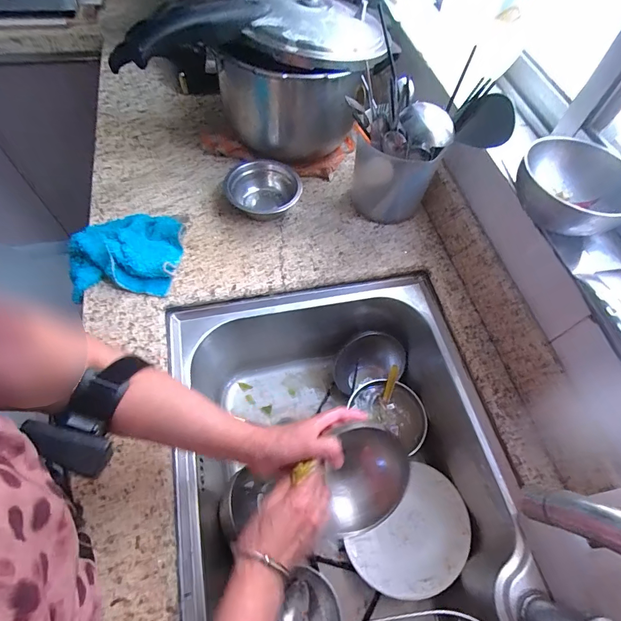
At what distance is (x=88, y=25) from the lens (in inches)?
37.20

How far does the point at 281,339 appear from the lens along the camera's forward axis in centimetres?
67.6

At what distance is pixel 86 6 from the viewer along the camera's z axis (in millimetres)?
996

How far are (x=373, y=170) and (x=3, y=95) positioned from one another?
3.727 feet

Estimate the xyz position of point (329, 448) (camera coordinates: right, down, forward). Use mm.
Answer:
(22, 148, 377)

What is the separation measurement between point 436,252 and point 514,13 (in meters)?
0.369

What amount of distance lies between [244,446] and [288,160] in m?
0.543

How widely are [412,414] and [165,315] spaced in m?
0.459

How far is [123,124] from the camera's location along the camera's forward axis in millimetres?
769

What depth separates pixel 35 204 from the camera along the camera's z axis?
1.415m

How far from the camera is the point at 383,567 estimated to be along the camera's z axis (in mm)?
536

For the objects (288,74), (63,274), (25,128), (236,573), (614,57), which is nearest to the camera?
(236,573)

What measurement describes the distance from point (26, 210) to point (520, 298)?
1.686m

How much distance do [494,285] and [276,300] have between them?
1.109 feet

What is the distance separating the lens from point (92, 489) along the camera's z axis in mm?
423

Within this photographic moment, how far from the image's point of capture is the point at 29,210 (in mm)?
1426

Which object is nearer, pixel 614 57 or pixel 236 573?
pixel 236 573

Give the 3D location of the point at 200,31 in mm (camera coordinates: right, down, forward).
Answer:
(-156, -399, 544)

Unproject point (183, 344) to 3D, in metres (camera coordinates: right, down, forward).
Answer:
(-0.192, 0.054, 0.558)

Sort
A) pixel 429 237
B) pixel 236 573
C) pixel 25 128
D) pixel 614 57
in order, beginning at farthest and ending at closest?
pixel 25 128
pixel 429 237
pixel 614 57
pixel 236 573

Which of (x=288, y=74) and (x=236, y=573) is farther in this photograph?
(x=288, y=74)

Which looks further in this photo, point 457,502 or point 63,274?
point 63,274

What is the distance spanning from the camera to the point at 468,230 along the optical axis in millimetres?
571
